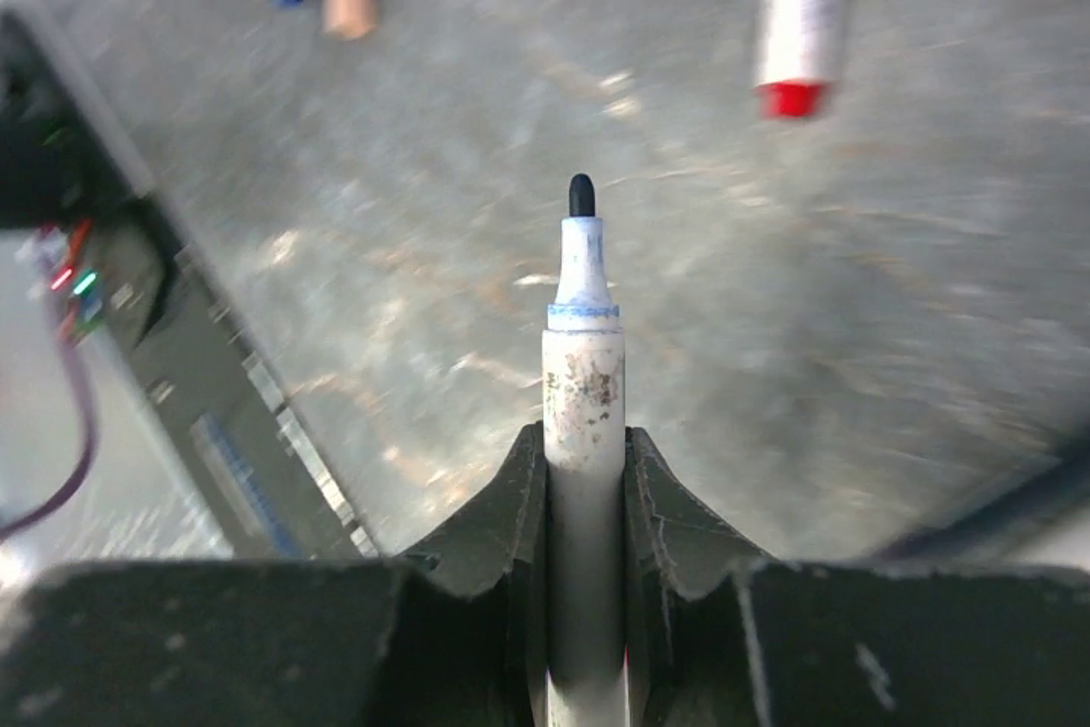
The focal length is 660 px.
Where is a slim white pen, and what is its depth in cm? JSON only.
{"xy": [585, 435], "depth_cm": 11.1}
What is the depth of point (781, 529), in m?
0.177
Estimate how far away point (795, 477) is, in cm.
17.2
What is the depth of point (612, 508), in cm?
11.4
